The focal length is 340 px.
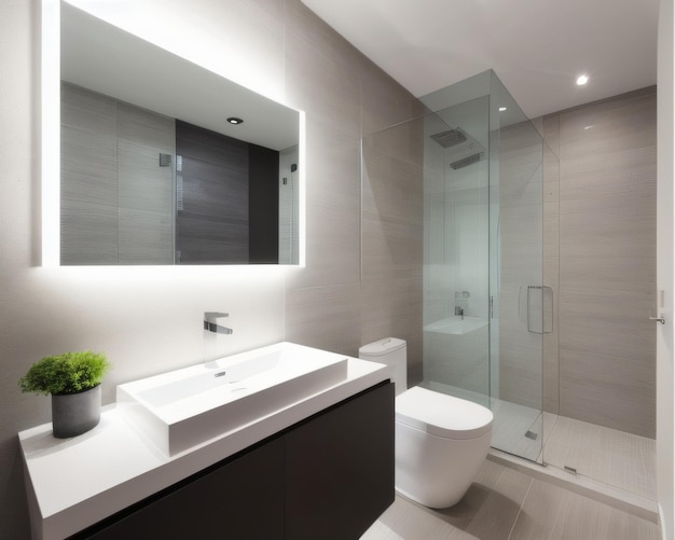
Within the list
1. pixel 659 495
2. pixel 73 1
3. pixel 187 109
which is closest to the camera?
pixel 73 1

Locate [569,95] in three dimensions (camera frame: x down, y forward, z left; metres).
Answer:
(-1.33, 2.60, -1.77)

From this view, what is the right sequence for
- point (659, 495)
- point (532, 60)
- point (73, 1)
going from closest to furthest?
point (73, 1) < point (659, 495) < point (532, 60)

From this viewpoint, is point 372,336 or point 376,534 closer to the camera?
point 376,534

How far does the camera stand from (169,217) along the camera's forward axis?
1.27 metres

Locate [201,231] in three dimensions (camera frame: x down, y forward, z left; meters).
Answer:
(-0.15, 1.36, 0.54)

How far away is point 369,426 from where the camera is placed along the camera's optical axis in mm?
1299

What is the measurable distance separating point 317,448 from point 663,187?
1687 mm

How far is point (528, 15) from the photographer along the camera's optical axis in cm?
181

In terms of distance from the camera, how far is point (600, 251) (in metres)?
2.66

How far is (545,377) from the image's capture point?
2928 millimetres

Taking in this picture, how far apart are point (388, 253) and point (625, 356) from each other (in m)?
1.98

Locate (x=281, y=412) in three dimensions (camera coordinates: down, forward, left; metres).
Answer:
(0.41, 0.99, 0.16)

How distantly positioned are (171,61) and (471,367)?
2.12m

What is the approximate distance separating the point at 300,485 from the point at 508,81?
9.13 ft

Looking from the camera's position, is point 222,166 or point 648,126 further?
point 648,126

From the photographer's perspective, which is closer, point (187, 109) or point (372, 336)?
point (187, 109)

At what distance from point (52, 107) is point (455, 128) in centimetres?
183

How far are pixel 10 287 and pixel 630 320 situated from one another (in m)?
3.49

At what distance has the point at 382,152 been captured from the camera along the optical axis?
7.39ft

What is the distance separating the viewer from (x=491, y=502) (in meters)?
1.81

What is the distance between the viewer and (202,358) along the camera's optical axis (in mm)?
1373

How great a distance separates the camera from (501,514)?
5.68ft
